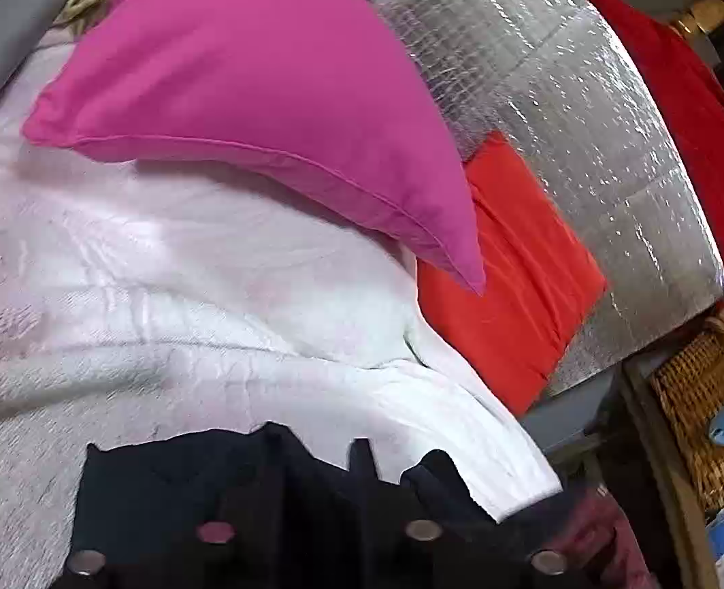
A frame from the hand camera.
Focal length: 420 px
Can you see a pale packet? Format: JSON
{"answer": false}
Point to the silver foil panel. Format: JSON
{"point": [550, 48]}
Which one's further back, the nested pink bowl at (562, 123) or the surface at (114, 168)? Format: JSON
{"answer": null}
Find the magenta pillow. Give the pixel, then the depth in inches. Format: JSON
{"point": [244, 81], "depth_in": 6.8}
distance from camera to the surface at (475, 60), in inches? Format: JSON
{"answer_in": 25.5}
